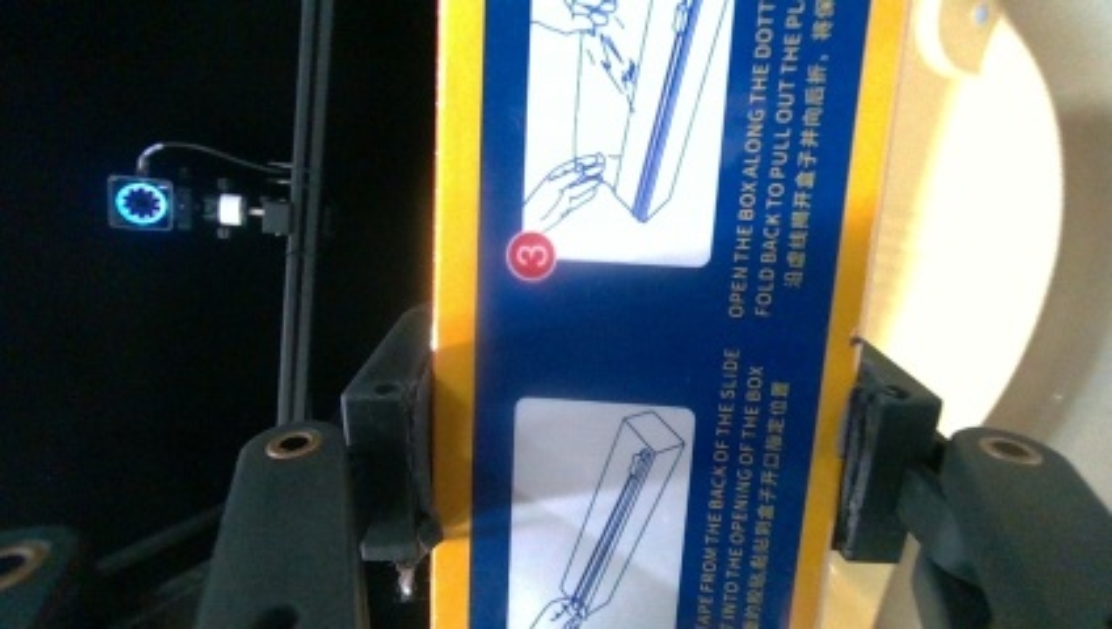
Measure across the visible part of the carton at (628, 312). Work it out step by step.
Actual size ≈ 5.8 cm
Endpoints: (436, 310), (858, 315)
Size in pixels = √((858 − 436)² + (315 − 310)²) = 422 px
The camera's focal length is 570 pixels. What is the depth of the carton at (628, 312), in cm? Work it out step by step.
Depth = focal length × actual size / size in pixels = 570 × 5.8 / 422 = 7.8 cm
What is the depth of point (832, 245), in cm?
7.5
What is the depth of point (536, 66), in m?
0.073
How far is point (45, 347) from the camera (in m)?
0.814
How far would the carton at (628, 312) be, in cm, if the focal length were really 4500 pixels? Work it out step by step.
Depth = focal length × actual size / size in pixels = 4500 × 5.8 / 422 = 61.8 cm
